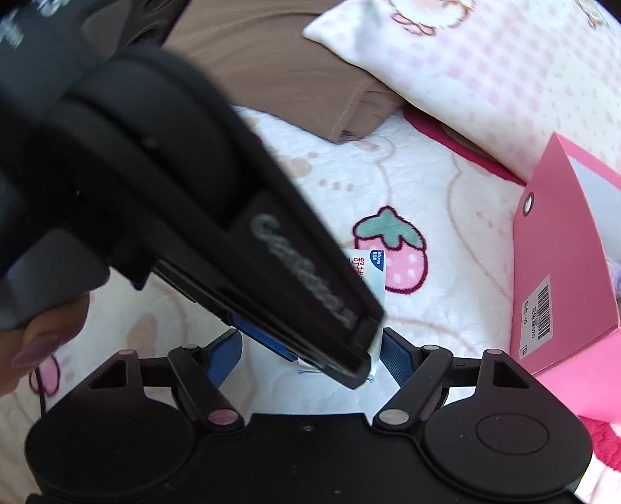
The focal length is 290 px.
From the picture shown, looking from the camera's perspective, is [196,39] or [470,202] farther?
[196,39]

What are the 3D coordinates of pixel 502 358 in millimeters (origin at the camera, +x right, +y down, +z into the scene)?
(65, 30, 78)

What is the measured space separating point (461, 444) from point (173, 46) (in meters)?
0.62

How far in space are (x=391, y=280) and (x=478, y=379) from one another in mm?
140

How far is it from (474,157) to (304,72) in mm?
234

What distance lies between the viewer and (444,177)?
10.80 inches

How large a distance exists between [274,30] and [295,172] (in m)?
0.23

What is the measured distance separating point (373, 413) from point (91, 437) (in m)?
0.15

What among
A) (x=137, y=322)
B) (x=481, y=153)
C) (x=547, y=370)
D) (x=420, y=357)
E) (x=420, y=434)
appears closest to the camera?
(x=420, y=434)

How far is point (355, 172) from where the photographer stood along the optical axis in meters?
0.28

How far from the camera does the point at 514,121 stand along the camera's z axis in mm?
239

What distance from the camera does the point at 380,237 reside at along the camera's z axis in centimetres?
22.8

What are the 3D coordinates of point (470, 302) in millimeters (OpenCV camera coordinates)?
(124, 25, 195)

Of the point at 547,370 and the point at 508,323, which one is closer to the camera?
the point at 547,370

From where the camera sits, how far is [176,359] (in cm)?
8.2

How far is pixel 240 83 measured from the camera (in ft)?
1.10

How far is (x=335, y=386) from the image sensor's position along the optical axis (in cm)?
16.1

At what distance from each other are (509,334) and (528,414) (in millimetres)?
167

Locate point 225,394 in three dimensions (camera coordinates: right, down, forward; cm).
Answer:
(-4.8, 7.3, 15.4)

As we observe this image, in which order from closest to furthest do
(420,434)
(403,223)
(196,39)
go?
(420,434) → (403,223) → (196,39)

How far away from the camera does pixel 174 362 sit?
0.264ft

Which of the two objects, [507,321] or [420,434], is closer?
[420,434]

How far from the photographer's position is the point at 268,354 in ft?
0.56
